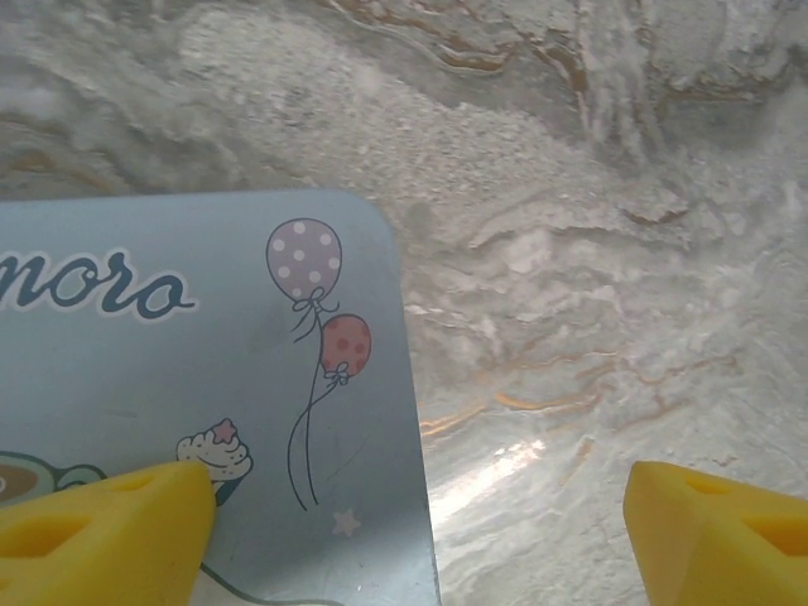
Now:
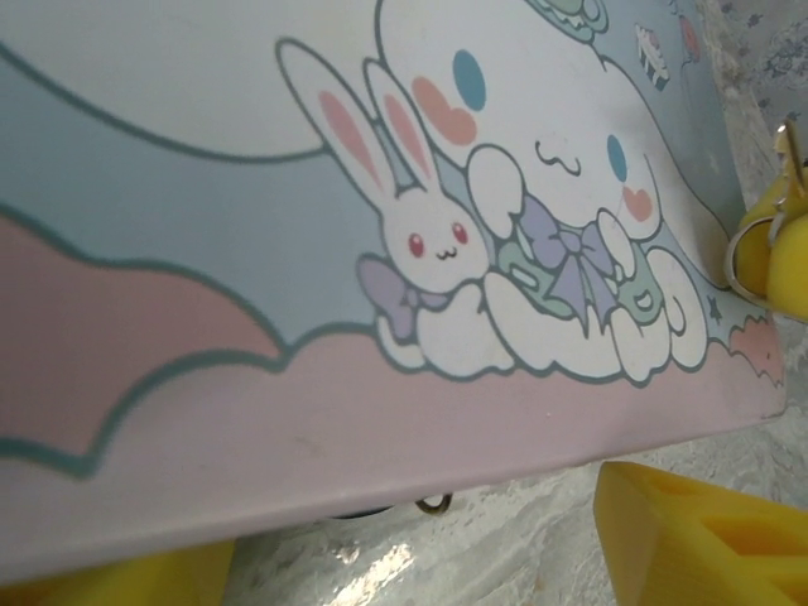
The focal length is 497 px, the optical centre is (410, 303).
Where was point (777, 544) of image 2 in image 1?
on the gripper
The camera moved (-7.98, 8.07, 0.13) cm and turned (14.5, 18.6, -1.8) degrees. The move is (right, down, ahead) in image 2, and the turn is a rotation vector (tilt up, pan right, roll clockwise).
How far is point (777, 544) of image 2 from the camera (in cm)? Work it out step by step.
Same point in image 1: it moves with the camera, so can't triangulate
Depth by eye ≈ 6.8 cm
